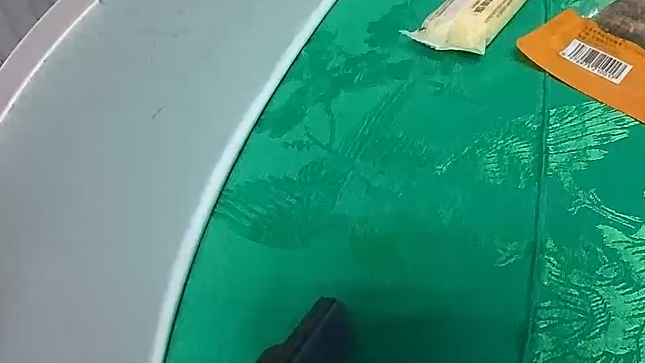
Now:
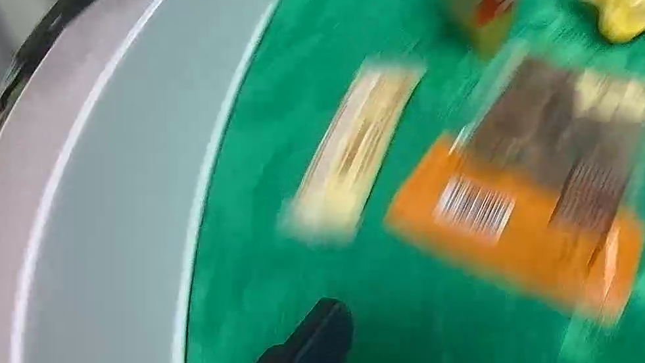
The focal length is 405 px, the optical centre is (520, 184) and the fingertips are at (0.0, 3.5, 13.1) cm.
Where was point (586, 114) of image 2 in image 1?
out of view
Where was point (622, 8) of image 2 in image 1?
out of view
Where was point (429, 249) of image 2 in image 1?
[554, 74]
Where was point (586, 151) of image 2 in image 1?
out of view
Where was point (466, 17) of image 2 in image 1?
out of view
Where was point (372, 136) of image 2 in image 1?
out of view
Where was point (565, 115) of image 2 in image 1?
out of view
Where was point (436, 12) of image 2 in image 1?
out of view
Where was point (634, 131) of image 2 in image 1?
out of view
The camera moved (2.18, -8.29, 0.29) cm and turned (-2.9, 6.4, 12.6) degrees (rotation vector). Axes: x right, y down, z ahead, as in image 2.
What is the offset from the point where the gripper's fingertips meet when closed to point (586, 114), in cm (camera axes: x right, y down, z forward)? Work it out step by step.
Match in image 1: out of view, so can't triangulate
Depth ≈ 18.7 cm
Right of the camera = (x − centre x) × depth ÷ focal length = (586 − 520) × 18.7 ÷ 405 = 3.0 cm
Down from the camera = (y − centre y) × depth ÷ focal length = (114 − 184) × 18.7 ÷ 405 = -3.2 cm
Offset = (right, down, depth) − fingertips = (3.0, -3.2, 18.7) − (0.0, 3.5, 13.1) = (3.0, -6.7, 5.6) cm
Would the fingertips close on that exact spot? no
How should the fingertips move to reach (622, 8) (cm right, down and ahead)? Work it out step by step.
Match in image 1: out of view, so can't triangulate
Depth ≈ 23.2 cm
Right of the camera ≈ 6.4 cm
Down from the camera ≈ -11.1 cm
Offset = (right, down, depth) − fingertips = (6.4, -11.1, 23.2) − (0.0, 3.5, 13.1) = (6.4, -14.6, 10.1) cm
Would the fingertips close on that exact spot? no
